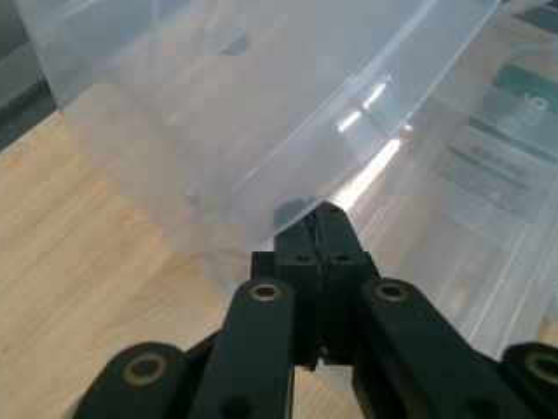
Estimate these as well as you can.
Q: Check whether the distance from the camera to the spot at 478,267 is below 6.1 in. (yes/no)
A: no
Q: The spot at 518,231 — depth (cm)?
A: about 35.0 cm
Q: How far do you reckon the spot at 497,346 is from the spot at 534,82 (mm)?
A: about 304 mm
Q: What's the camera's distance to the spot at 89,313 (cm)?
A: about 31.5 cm
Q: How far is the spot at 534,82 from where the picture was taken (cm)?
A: about 43.2 cm
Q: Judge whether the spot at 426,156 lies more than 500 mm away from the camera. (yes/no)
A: no
